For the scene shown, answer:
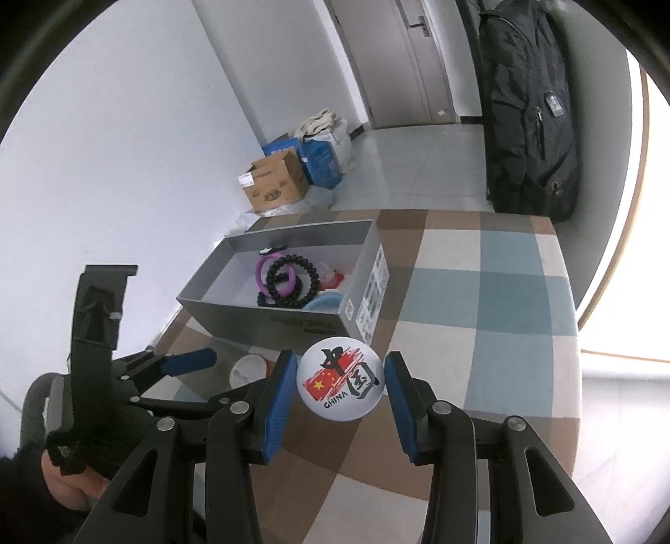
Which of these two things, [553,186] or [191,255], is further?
[191,255]

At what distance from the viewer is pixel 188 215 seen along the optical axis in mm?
938

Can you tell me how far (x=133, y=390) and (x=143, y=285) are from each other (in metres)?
0.938

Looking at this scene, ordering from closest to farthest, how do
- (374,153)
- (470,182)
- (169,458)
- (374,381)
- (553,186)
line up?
(169,458), (374,381), (553,186), (470,182), (374,153)

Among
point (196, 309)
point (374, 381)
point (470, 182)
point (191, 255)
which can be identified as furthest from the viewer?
point (470, 182)

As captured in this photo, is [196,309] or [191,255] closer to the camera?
[196,309]

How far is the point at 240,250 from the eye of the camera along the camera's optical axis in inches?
11.07

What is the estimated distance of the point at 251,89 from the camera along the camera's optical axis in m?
1.053

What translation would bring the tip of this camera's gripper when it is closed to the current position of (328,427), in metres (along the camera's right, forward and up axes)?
(-0.011, 0.029, -0.056)

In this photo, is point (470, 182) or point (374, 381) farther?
point (470, 182)

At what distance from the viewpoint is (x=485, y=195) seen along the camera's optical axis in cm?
96.9

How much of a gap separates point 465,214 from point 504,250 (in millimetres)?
75

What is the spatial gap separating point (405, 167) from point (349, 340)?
1.499m

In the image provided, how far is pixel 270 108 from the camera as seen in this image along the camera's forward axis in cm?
121.3

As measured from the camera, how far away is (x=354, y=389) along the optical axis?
111mm

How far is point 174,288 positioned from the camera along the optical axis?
934mm

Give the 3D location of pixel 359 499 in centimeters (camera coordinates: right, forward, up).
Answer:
(1.0, 11.8, -12.5)

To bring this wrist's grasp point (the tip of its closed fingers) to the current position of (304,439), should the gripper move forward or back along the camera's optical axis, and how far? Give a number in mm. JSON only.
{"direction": "forward", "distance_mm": 27}

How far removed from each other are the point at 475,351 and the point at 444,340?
25mm

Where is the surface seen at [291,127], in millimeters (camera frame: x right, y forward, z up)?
(-326, 1393, 1053)

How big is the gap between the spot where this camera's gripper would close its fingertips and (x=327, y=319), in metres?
0.030

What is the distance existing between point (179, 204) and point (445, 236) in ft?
3.492

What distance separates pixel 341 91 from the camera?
177.3cm

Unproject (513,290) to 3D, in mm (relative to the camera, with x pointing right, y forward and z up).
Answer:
(142, 181, 0)

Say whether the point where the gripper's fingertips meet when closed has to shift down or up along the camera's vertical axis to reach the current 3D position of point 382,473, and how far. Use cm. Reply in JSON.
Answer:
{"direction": "down", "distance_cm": 7.4}

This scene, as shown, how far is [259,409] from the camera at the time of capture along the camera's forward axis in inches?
2.96

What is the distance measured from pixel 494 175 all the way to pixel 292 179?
88.8cm
